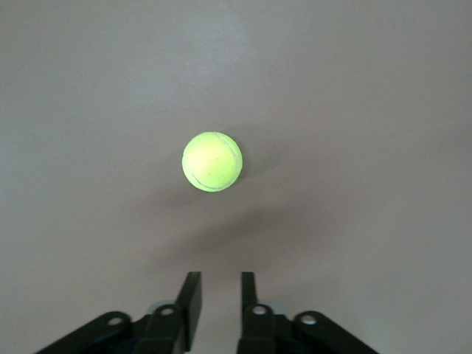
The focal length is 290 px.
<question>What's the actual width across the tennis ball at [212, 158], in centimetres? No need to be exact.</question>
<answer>6 cm</answer>
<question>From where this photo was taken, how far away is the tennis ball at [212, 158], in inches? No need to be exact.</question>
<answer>12 in</answer>
